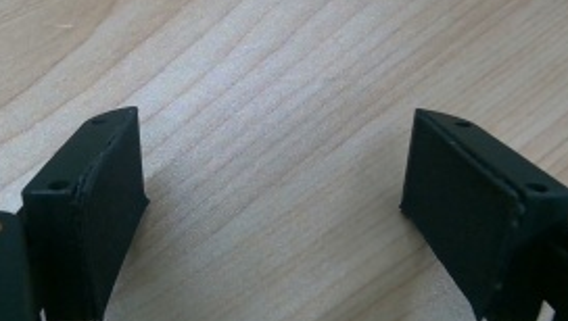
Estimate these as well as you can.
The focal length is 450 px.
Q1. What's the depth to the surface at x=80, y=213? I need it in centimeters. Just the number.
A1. 6.3

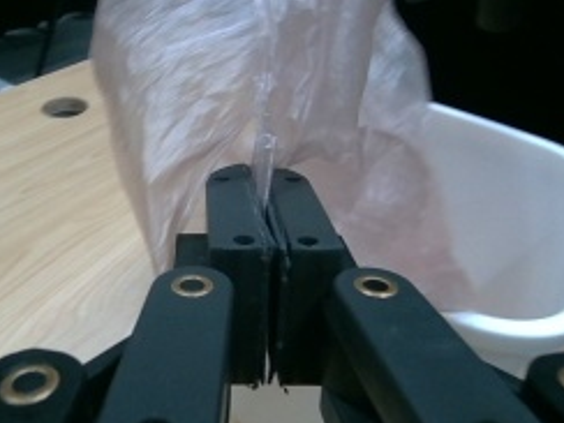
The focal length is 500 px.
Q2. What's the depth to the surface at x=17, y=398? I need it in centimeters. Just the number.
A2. 5.2

